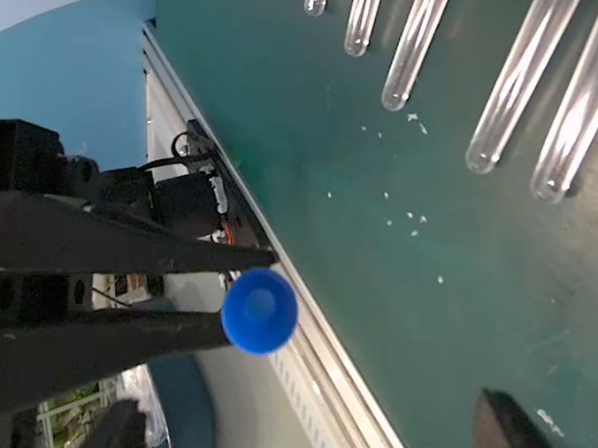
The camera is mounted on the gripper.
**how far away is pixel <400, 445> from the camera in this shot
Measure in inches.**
16.4 inches

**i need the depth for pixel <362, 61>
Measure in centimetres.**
34.8 centimetres

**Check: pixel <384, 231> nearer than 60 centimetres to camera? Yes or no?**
yes

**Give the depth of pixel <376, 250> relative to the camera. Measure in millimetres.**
388 millimetres

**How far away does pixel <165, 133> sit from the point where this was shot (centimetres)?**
77.9 centimetres

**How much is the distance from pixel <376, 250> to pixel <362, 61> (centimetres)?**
11.3 centimetres

